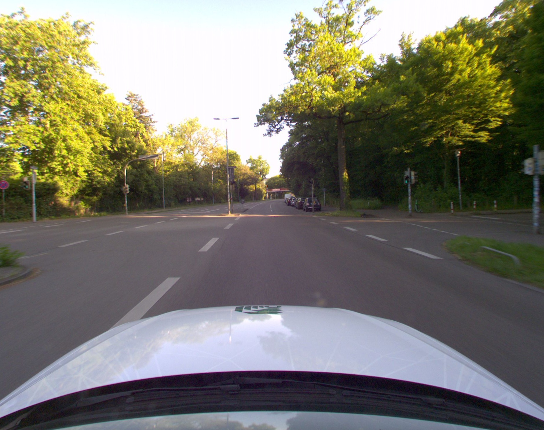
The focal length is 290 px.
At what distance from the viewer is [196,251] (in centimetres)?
834

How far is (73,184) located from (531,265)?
94.1ft

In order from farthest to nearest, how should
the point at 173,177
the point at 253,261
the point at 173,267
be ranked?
1. the point at 173,177
2. the point at 253,261
3. the point at 173,267

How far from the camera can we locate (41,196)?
69.3ft

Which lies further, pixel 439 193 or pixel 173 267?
pixel 439 193

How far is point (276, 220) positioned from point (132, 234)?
355 inches

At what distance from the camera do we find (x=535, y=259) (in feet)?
20.9

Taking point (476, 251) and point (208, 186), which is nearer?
point (476, 251)

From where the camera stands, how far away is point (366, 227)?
1408cm

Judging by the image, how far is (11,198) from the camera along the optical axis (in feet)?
64.5

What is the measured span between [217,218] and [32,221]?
13627mm

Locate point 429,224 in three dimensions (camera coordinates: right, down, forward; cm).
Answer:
(782, 42, 1487)

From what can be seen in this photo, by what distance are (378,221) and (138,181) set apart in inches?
1141

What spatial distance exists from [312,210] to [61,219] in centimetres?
2285

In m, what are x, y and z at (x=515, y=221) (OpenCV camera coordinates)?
(12.10, 0.28, 15.11)

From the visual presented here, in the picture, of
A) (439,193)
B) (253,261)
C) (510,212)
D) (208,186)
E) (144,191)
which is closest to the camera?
(253,261)

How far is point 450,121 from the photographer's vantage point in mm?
20129

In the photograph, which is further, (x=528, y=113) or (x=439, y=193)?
(x=439, y=193)

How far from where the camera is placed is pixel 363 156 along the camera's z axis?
46166 millimetres

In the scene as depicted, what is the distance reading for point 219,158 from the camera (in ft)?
218

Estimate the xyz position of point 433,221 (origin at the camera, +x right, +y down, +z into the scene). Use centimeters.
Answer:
(842, 32, 1565)

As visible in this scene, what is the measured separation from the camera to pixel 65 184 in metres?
23.5

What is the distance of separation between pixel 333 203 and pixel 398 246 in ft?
95.6
